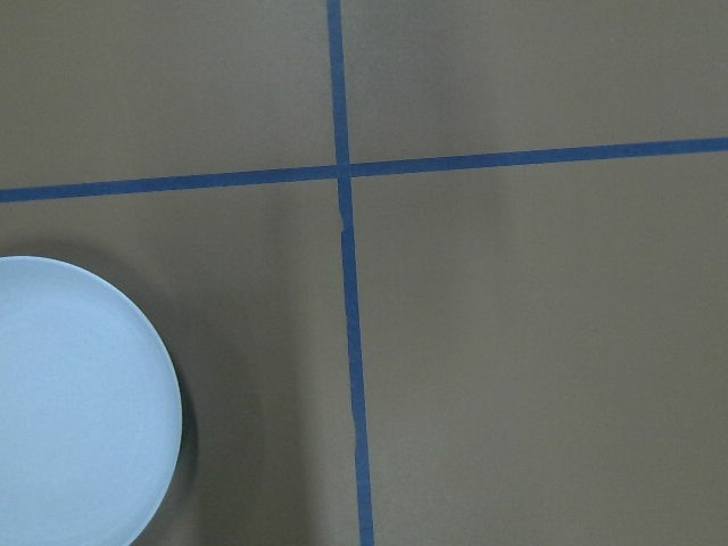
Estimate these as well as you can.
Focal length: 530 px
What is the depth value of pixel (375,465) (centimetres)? About 38 centimetres.
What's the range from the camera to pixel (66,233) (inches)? About 16 inches.
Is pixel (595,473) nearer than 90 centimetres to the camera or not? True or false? True.
